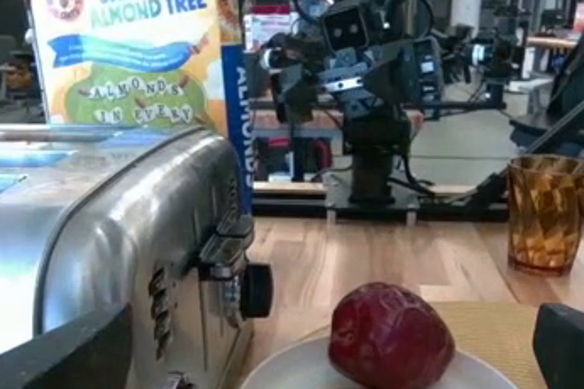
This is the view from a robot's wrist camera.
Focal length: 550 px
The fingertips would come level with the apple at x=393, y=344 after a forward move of 0.211 m.
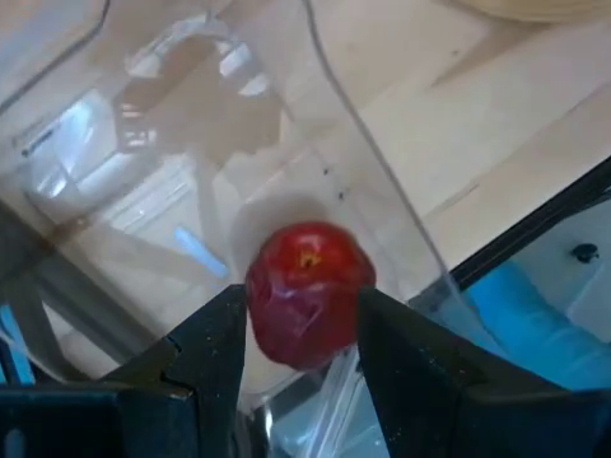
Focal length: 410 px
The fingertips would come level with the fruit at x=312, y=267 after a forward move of 0.097 m.
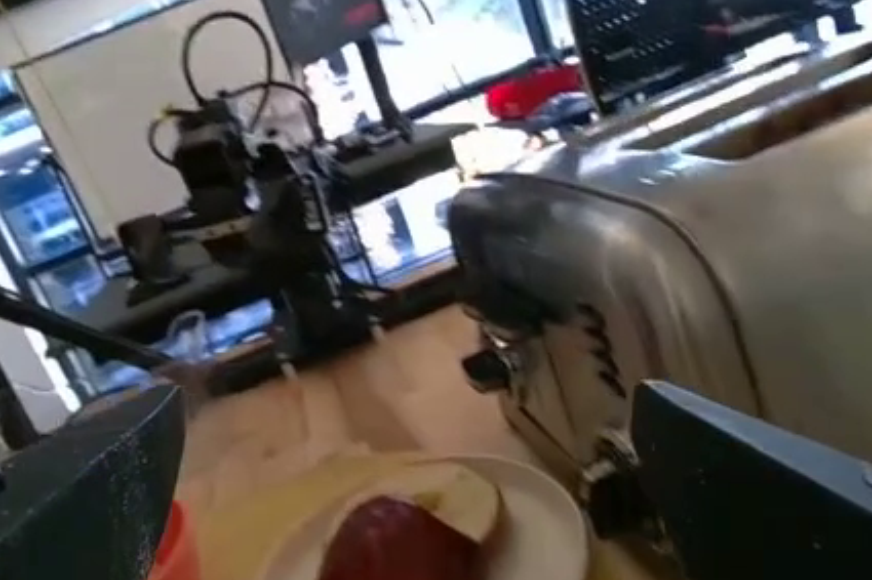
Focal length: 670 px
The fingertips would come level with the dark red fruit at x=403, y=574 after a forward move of 0.125 m.
